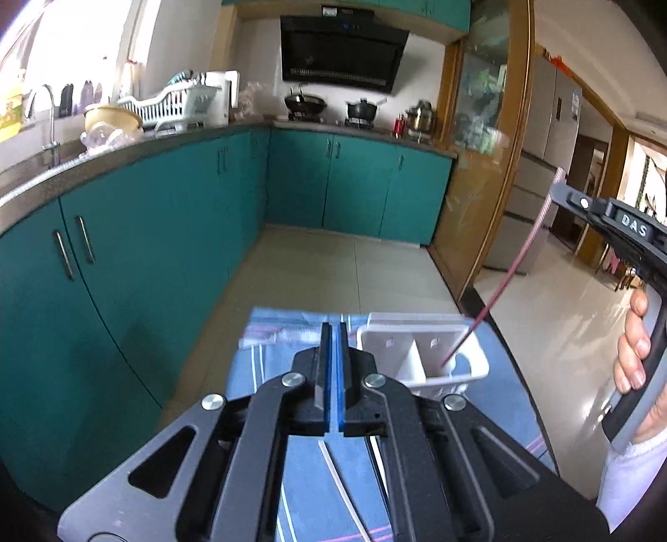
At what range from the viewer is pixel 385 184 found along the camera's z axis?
165.3 centimetres

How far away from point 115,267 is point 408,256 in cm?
171.9

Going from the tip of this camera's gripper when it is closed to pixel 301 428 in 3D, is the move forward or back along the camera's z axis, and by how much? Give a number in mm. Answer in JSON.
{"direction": "back", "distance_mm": 67}

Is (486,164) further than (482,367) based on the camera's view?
Yes

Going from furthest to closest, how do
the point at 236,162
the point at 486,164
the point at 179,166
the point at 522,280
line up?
the point at 522,280, the point at 486,164, the point at 236,162, the point at 179,166

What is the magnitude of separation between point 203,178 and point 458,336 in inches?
34.33

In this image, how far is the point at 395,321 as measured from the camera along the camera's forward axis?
0.878 feet

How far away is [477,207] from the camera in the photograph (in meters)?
1.276

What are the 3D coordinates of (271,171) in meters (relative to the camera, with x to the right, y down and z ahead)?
(-0.416, -0.626, 1.616)

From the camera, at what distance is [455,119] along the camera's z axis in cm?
154.9

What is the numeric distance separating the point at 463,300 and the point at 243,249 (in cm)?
133.2

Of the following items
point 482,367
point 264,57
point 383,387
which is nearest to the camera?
point 383,387

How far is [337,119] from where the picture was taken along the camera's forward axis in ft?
5.956

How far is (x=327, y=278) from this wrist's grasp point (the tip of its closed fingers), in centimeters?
130.0

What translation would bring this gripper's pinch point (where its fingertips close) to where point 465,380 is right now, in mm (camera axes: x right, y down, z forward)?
(132, 80, 83)

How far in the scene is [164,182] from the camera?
1.812 ft

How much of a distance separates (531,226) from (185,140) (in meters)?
2.218

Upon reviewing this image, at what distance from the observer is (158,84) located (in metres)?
0.844

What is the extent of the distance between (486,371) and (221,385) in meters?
0.824

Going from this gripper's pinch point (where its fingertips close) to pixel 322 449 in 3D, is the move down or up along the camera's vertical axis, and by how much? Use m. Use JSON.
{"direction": "down", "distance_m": 0.202}

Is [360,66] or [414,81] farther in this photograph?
[414,81]

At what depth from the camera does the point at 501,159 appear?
1.020 meters

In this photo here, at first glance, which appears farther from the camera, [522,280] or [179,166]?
[522,280]

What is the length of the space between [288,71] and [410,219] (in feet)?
4.910

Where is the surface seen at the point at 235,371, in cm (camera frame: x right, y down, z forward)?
(-15.0, 16.3, 35.0)

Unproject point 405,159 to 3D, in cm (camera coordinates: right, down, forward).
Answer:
(47.8, -70.0, 154.9)

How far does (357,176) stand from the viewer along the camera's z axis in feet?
5.353
